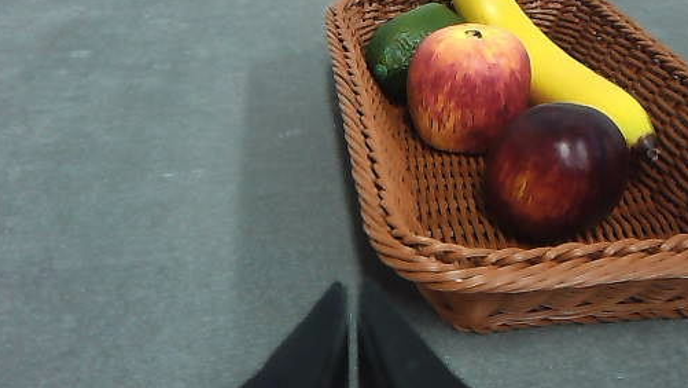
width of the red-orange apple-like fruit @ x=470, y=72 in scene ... 6.6 centimeters.
